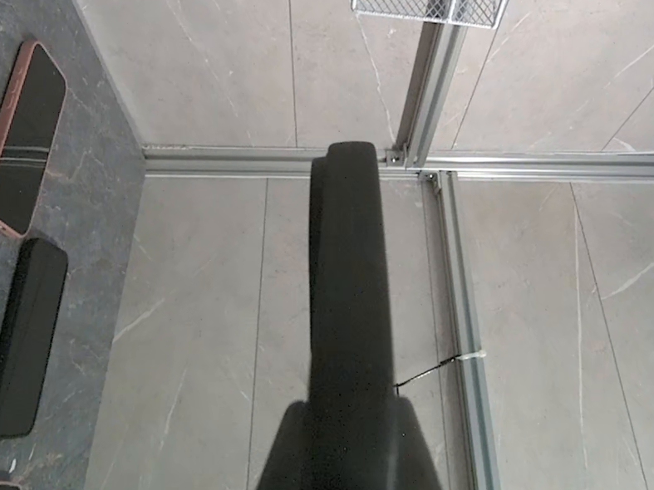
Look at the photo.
**Question:** As seen in the photo, which lies farther from the camera: the spot at <632, 48> or the spot at <580, 391>?
**Answer:** the spot at <580, 391>

**Question:** How far does the spot at <580, 391> sit from the spot at <327, 394>? Round it. Write numbers in words.
**Answer:** eighty-three centimetres

**Question:** Can you tell how far the spot at <572, 113> is from the camera? Round it. Write numbers in words.
**Answer:** eighty centimetres

**Question:** In this picture, how far from the camera is the spot at <356, 185>? Round it. Write numbers in words.
**Answer:** nine centimetres

**Question:** The spot at <501, 365> is further than the spot at <327, 394> by how much? Round it. Write numbers in words.
**Answer:** seventy-four centimetres

**Question:** Is the spot at <607, 1> out past 95 centimetres from the camera?
**Answer:** no

**Question:** How far are the spot at <572, 113> and the spot at <356, 185> from each other? Round it. Write numbers in words.
**Answer:** eighty-two centimetres

